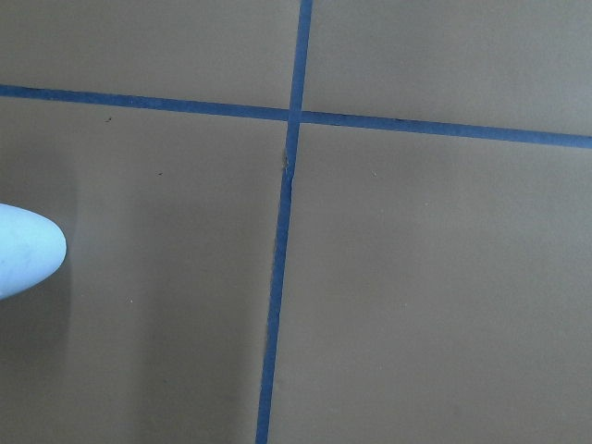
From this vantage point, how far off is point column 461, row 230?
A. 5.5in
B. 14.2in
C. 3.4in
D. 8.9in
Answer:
B
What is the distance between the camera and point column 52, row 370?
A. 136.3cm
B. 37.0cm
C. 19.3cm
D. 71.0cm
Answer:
B
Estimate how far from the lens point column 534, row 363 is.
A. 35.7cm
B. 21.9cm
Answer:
A
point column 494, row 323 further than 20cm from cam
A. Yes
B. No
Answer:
A
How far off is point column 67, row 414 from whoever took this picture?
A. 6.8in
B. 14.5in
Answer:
B
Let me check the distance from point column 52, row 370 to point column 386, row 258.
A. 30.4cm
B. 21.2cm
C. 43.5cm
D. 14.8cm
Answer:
A
